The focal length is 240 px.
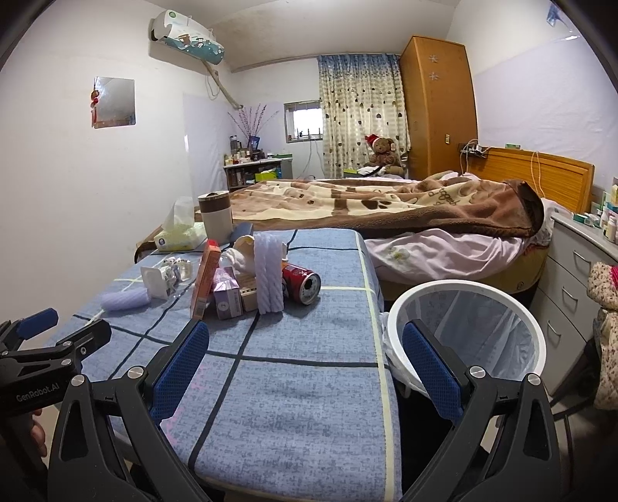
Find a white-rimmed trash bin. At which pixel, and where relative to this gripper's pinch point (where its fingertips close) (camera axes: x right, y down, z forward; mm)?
(465, 336), offset (284, 104, 201)

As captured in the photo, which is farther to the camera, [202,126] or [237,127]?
[237,127]

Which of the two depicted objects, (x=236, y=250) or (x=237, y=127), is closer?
(x=236, y=250)

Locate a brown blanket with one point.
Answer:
[387,209]

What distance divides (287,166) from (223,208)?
91.78 inches

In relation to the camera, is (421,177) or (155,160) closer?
(155,160)

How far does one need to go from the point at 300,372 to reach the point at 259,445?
0.310 feet

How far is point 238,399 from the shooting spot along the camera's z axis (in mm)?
200

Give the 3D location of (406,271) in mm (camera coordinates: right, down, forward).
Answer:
(304, 44, 657)

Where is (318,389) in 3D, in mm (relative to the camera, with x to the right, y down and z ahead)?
(15, 131, 209)

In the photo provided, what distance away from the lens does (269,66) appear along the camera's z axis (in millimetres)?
2319

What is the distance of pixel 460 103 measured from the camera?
1.49 m

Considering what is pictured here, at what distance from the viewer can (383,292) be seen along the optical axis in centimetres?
70.9

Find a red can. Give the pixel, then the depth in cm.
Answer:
[303, 282], 32.4 cm

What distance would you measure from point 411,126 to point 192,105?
2.31 metres

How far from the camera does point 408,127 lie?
7.400 ft

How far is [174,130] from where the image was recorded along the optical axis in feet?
5.41

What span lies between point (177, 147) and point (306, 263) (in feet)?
6.40

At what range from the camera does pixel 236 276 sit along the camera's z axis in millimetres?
352

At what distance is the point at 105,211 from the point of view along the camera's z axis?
1105 millimetres
